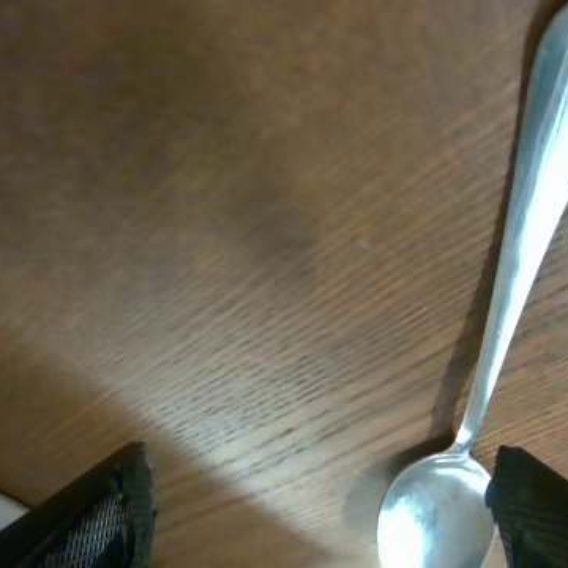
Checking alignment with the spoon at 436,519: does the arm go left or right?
Right.
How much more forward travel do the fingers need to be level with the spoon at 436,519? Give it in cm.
It's 4.7 centimeters.
